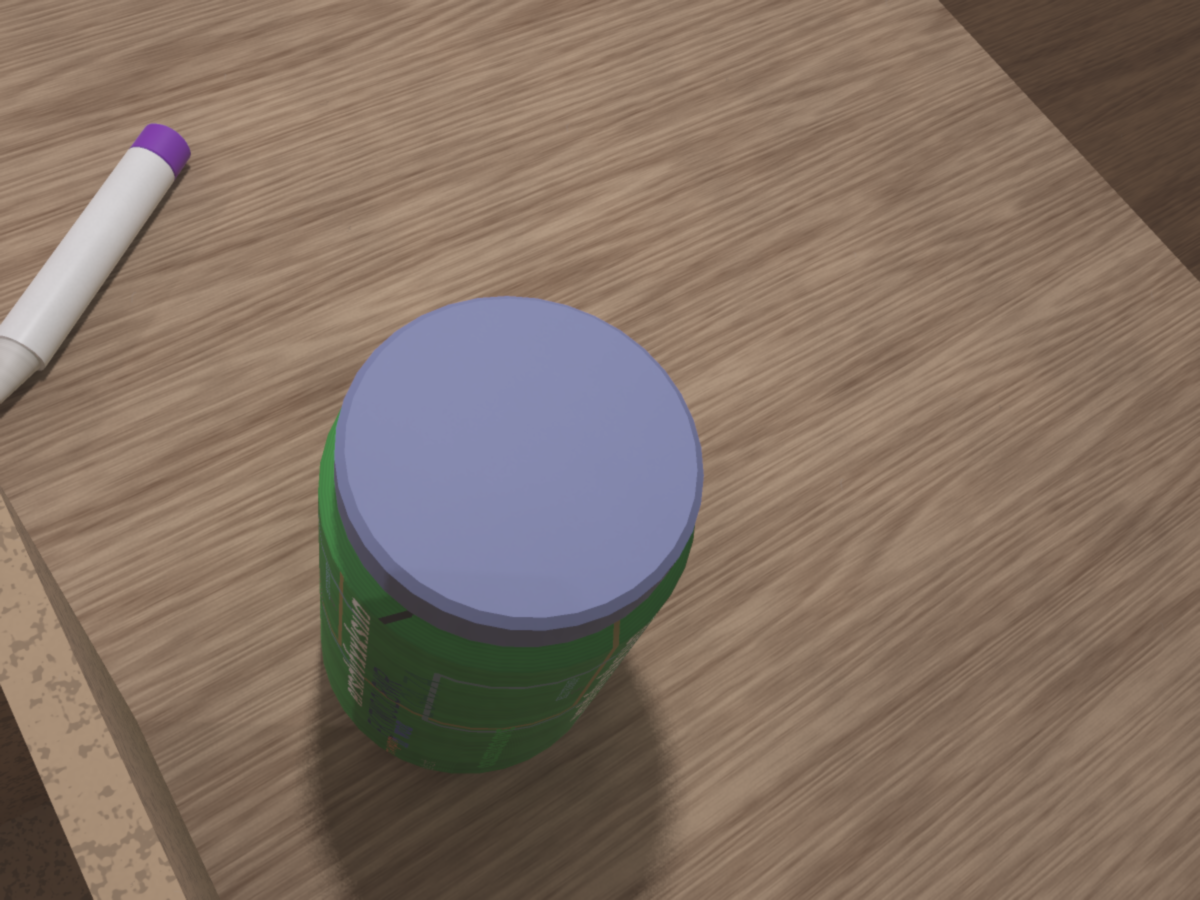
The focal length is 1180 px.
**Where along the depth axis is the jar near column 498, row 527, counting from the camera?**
approx. 239 millimeters

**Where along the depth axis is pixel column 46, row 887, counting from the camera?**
approx. 305 millimeters

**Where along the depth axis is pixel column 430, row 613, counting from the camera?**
approx. 236 millimeters

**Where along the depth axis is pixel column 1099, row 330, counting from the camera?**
approx. 469 millimeters

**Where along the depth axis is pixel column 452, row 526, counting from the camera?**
approx. 237 millimeters

